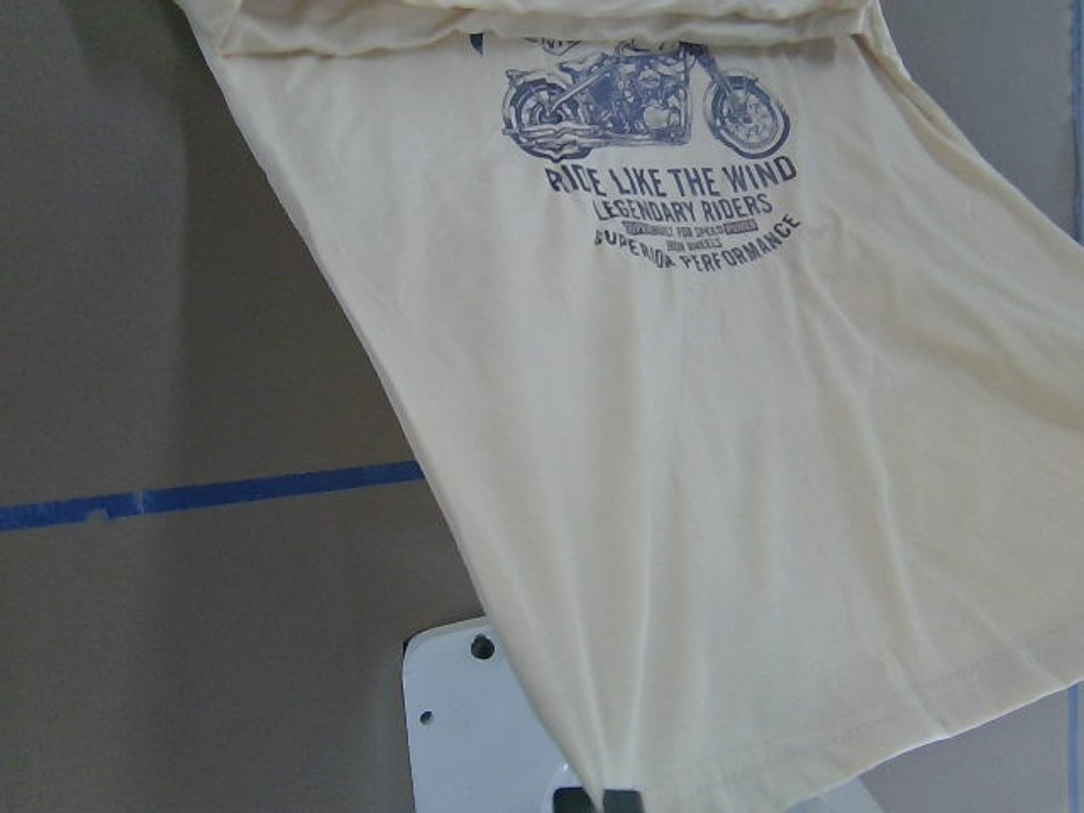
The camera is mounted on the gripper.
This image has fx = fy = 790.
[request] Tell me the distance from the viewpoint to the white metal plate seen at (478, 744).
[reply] ~0.395 metres
